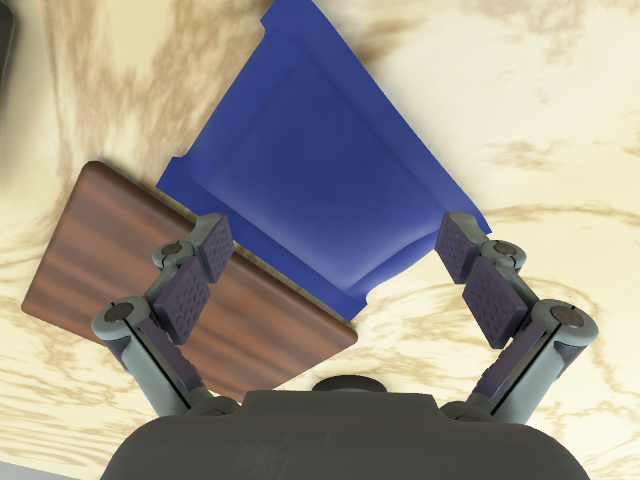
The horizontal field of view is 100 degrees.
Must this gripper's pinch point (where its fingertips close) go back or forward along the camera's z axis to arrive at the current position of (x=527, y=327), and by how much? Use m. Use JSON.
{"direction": "back", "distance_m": 0.063}

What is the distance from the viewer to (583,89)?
14.9 centimetres

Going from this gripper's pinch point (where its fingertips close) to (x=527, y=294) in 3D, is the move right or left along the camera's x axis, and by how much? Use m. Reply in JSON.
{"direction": "right", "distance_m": 0.060}

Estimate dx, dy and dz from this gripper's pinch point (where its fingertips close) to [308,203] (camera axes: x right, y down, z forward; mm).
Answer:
(-14, -19, 35)

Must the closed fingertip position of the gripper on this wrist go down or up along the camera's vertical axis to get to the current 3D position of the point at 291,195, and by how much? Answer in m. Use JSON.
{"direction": "up", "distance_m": 0.024}

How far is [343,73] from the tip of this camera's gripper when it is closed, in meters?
0.082

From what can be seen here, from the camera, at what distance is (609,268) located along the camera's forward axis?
0.722ft

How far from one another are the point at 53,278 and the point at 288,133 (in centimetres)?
23.5

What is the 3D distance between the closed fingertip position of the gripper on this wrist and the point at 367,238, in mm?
58

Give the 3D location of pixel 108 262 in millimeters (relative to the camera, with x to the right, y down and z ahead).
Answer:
(-167, 18, 213)

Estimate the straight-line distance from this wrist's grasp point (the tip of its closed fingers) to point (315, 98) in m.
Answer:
0.073

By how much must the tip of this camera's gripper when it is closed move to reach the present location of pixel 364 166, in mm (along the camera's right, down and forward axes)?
(20, -39, 23)

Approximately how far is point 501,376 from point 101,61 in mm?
226

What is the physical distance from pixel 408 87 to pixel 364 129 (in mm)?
32

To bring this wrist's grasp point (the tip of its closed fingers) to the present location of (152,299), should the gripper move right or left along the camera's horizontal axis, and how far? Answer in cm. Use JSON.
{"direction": "left", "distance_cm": 6.4}

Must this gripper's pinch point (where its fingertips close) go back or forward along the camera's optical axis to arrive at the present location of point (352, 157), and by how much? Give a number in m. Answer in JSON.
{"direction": "forward", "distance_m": 0.020}

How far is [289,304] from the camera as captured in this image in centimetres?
23.4

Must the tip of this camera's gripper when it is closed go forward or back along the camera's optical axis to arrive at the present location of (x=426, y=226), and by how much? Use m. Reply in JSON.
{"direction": "forward", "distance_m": 0.050}

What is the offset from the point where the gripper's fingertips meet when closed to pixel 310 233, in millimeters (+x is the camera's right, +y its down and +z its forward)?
(-14, 0, 49)

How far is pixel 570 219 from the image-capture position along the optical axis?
19.6 centimetres
